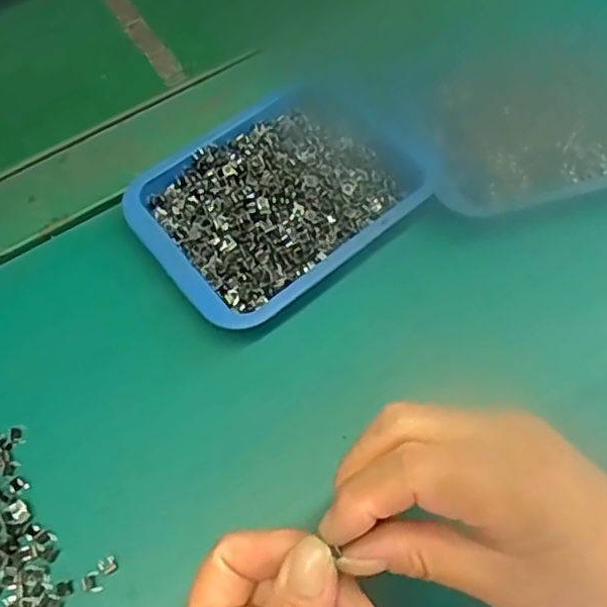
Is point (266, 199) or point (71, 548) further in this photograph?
point (266, 199)

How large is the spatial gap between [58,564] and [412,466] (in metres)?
0.190

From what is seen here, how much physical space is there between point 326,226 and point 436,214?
0.203 feet

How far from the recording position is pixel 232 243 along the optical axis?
0.348 meters

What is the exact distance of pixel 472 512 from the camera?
0.198m

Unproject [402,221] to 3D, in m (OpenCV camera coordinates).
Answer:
(0.054, -0.045, 0.350)

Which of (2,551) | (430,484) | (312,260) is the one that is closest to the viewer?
(430,484)

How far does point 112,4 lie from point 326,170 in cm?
22.4

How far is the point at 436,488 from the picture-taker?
0.649ft

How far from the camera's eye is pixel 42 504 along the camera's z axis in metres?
0.309

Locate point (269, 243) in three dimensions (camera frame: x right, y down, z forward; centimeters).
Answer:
(-1.9, -3.3, 35.0)

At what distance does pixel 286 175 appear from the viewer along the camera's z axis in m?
0.362

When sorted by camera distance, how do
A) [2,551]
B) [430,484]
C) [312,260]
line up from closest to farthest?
[430,484] → [2,551] → [312,260]

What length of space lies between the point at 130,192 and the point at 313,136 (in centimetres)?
11.1

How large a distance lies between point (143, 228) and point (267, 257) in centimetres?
7.0

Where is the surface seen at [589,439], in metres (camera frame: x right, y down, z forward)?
(0.147, 0.070, 0.331)

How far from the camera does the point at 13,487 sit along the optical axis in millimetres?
311

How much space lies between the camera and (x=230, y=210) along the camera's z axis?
1.170 ft

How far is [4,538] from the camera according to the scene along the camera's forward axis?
0.984 feet

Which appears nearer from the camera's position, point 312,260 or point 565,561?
point 565,561

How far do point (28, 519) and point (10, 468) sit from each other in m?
0.028

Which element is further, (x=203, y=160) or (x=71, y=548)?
(x=203, y=160)

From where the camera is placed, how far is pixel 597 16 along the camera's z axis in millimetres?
599
